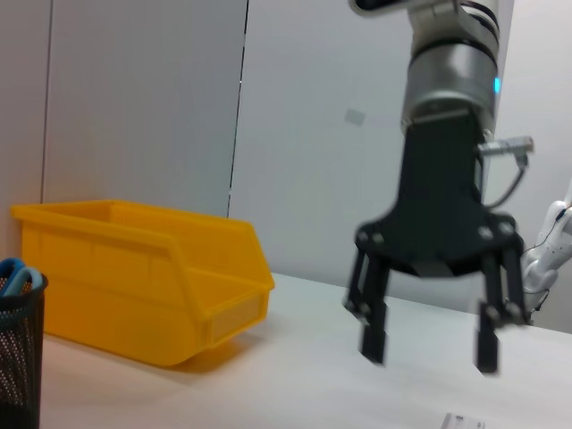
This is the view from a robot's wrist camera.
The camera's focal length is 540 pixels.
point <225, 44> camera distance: 0.82 metres
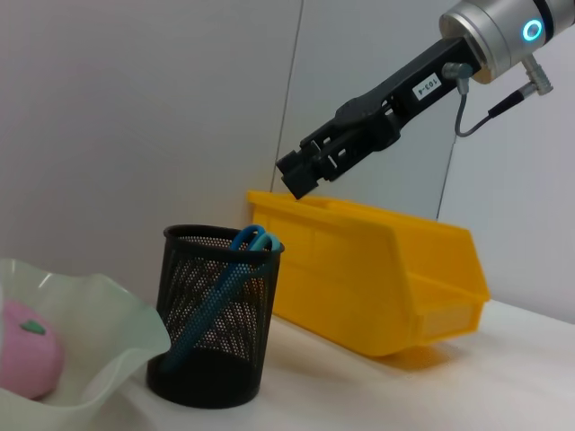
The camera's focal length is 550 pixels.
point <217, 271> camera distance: 0.34 metres
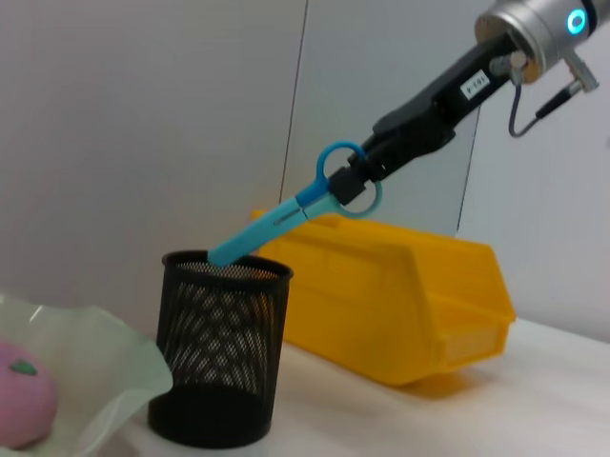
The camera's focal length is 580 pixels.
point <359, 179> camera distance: 0.39 metres
